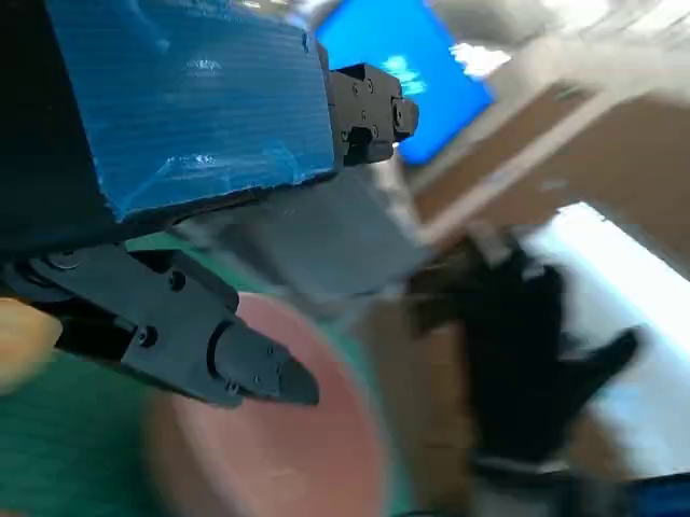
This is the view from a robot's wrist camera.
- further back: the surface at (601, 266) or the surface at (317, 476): The surface at (601, 266).
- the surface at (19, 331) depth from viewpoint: 0.23 metres.
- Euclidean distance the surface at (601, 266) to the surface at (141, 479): 2.88 metres.
